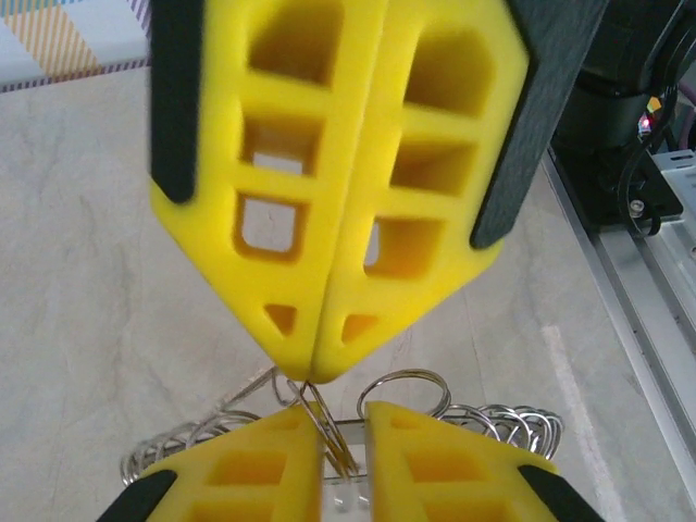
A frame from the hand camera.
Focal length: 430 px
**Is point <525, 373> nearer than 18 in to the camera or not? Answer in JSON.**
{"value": true}

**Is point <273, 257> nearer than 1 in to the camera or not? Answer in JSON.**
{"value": false}

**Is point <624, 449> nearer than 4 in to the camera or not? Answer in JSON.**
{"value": false}

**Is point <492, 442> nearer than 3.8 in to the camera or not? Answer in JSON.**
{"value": true}

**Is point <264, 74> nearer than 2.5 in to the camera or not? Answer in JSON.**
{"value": true}

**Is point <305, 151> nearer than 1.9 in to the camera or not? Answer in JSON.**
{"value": false}

